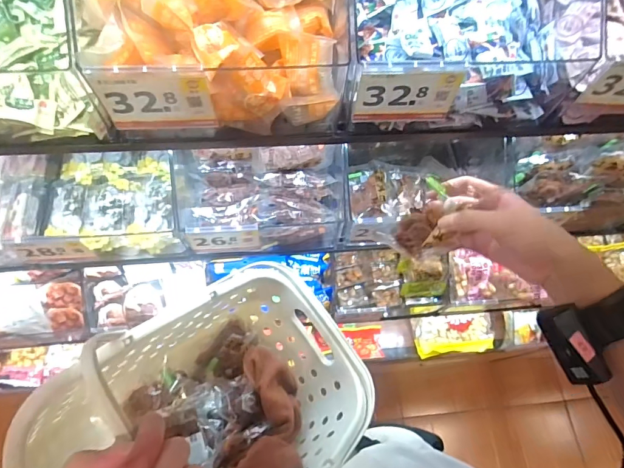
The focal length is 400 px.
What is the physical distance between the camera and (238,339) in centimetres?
56.3

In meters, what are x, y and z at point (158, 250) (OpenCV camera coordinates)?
(-0.222, 0.023, 0.574)

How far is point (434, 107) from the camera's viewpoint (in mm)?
374

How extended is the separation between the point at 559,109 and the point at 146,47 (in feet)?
1.296

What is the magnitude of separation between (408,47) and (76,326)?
0.700m

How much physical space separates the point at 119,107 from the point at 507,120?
14.85 inches

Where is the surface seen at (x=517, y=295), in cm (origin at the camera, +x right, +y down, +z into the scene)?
(39.2, 11.7, 75.1)

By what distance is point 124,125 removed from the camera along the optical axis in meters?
0.365

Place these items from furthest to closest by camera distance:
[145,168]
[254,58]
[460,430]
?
[460,430], [145,168], [254,58]

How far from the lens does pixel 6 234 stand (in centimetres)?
56.3

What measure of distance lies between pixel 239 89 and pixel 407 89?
0.149 m

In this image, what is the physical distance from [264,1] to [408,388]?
57.28 inches

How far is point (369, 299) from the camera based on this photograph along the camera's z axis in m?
0.768

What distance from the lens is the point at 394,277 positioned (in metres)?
0.785

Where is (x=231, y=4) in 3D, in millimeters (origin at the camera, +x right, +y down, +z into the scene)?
(-70, -200, 346)

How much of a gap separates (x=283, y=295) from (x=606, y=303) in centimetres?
37.8

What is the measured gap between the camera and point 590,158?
52.3 centimetres

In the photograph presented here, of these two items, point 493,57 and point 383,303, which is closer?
point 493,57

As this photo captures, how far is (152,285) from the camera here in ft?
2.275

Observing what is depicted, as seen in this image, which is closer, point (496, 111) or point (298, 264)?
point (496, 111)

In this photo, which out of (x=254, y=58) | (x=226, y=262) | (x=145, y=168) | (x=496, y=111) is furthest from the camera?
(x=226, y=262)

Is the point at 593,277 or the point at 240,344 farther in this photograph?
the point at 240,344

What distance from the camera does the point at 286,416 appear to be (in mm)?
494
